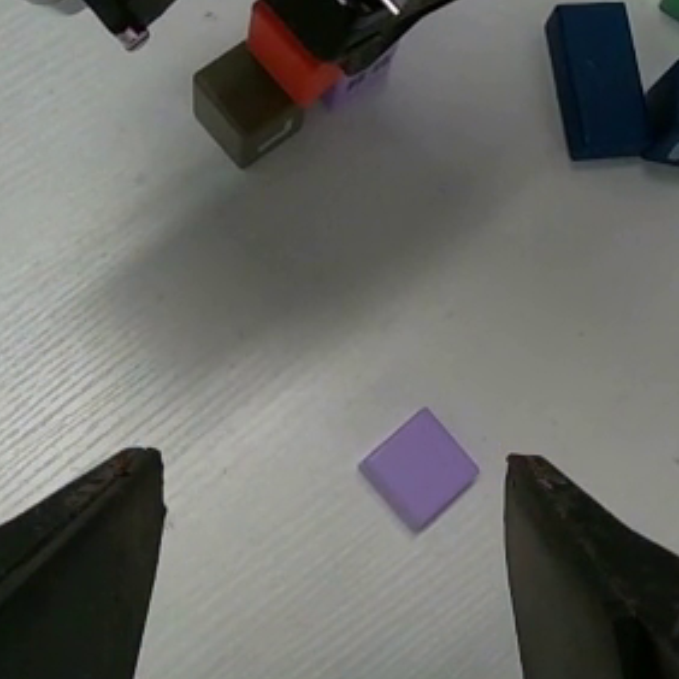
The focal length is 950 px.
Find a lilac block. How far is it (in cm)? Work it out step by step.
Pixel: (420, 468)
Opposite edges: (390, 436), (449, 502)
Size in pixels = sqrt((449 - 390)^2 + (502 - 436)^2) = 89 px
Actual size ≈ 3.0 cm
Distance = focal length * actual size / size in pixels = 950 * 3.0 / 89 = 32.0 cm
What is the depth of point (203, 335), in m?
0.333
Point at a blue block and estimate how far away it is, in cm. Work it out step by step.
Pixel: (591, 46)
Opposite edges: (583, 6), (612, 157)
Size in pixels = sqrt((612 - 583)^2 + (157 - 6)^2) = 154 px
Actual size ≈ 6.1 cm
Distance = focal length * actual size / size in pixels = 950 * 6.1 / 154 = 37.6 cm
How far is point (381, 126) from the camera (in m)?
0.358
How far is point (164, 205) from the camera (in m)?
0.339
